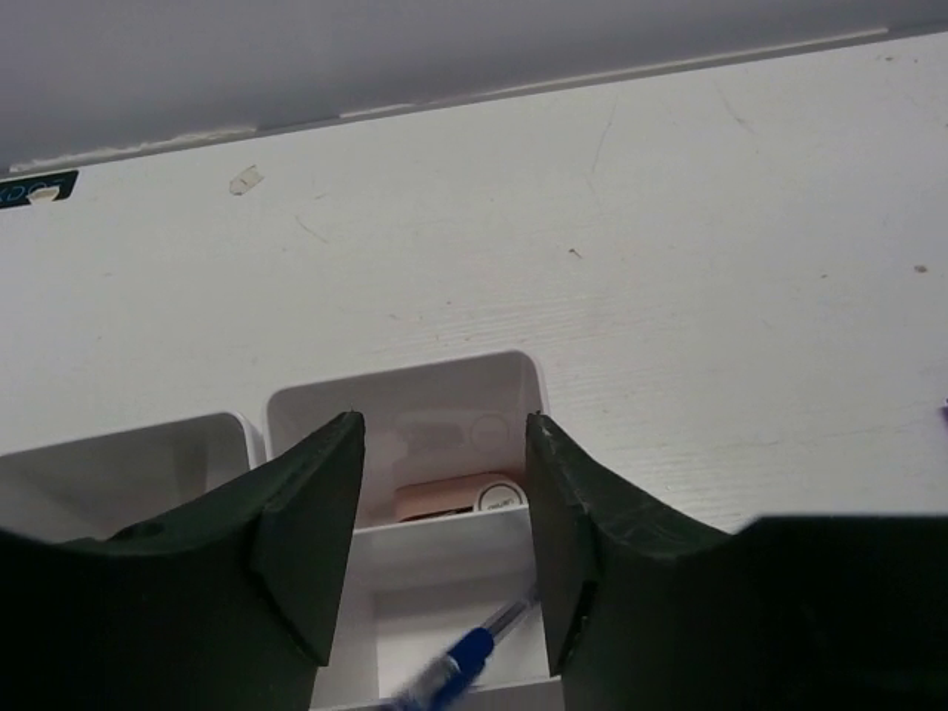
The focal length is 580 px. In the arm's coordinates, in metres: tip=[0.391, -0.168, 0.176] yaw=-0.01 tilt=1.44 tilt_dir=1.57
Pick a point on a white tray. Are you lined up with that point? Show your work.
White tray: pixel (400, 388)
Where the gripper would land if lowered vertically: (475, 548)
Error right in the image ~ -0.020 m
Error up in the image ~ 0.036 m
Image right, in the arm's axes = (cos(yaw), sin(yaw)) = (cos(-0.01), sin(-0.01)) = (1.000, -0.010)
Image up, in the arm's axes = (-sin(yaw), cos(yaw)) = (0.010, 1.000)
Move = error right * image right + error up * image up = -0.020 * (1.000, -0.010) + 0.036 * (0.010, 1.000) = (-0.020, 0.036) m
Goal = tip + move = (0.391, -0.168) + (-0.020, 0.036) = (0.371, -0.132) m
Length of the move = sqrt((-0.020)**2 + 0.036**2) = 0.041 m
Lined up (within 0.02 m)? 0.041 >= 0.02, so no
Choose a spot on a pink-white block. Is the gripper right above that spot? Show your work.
Pink-white block: pixel (459, 495)
Where the gripper would land if lowered vertically: (475, 548)
Error right in the image ~ -0.008 m
Error up in the image ~ 0.029 m
Image right, in the arm's axes = (cos(yaw), sin(yaw)) = (cos(-0.01), sin(-0.01)) = (1.000, -0.010)
Image up, in the arm's axes = (-sin(yaw), cos(yaw)) = (0.010, 1.000)
Move = error right * image right + error up * image up = -0.008 * (1.000, -0.010) + 0.029 * (0.010, 1.000) = (-0.008, 0.029) m
Goal = tip + move = (0.391, -0.168) + (-0.008, 0.029) = (0.383, -0.139) m
Length of the move = sqrt((-0.008)**2 + 0.029**2) = 0.030 m
Lined up (within 0.02 m)? 0.030 >= 0.02, so no
